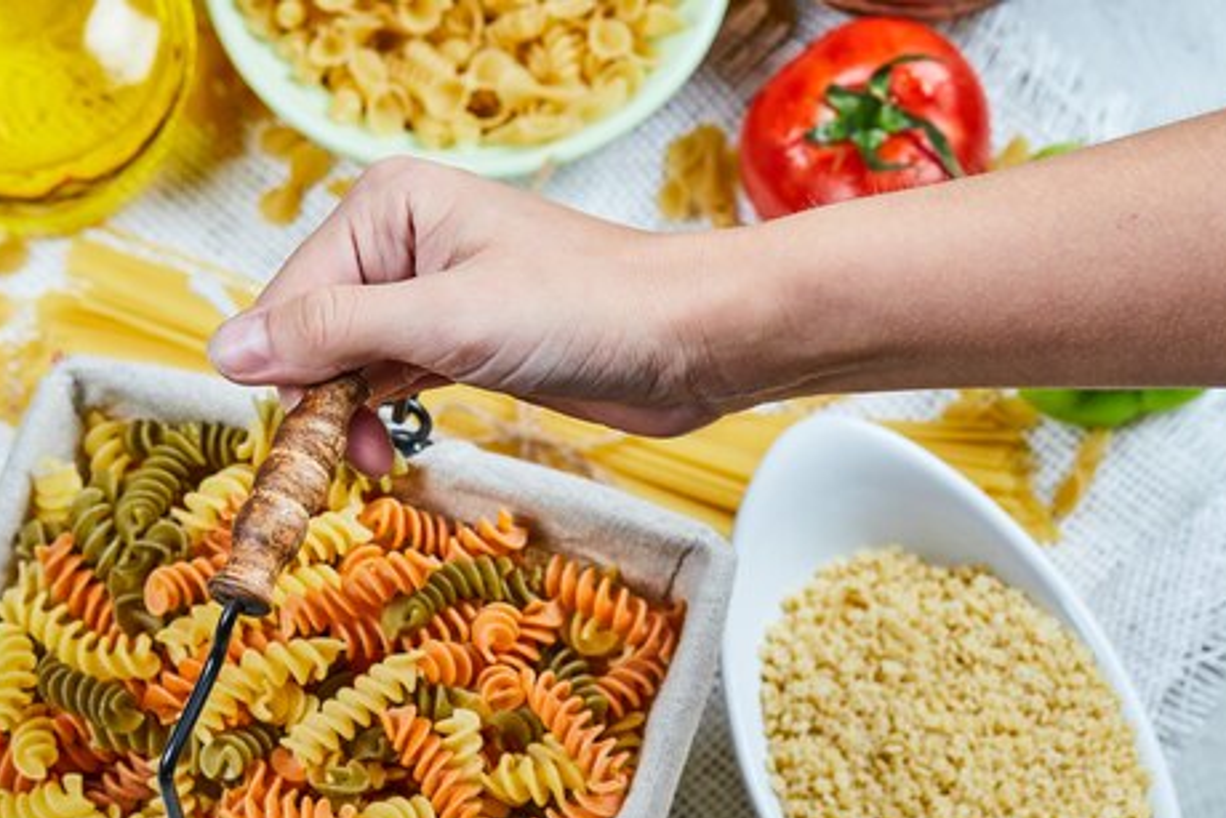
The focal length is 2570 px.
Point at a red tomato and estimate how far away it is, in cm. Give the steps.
Position in the image: (864, 118)
Endpoints: (742, 158), (979, 81)
Size in the image = sqrt((979 - 742)**2 + (158 - 81)**2) = 249 px
Real size ~ 7.4 cm
Distance from the camera = focal length * real size / size in the image = 2570 * 7.4 / 249 = 76.4 cm
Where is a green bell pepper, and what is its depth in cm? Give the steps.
Position in the image: (1107, 403)
Endpoints: (1030, 403), (1203, 393)
Size in the image = sqrt((1203 - 1030)**2 + (403 - 393)**2) = 173 px
Real size ~ 5.1 cm
Distance from the camera = focal length * real size / size in the image = 2570 * 5.1 / 173 = 75.8 cm
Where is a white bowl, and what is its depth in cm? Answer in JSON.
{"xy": [931, 523], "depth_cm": 73.6}
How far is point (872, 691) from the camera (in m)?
0.722
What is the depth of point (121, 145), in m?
0.767
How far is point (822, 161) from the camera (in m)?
0.754
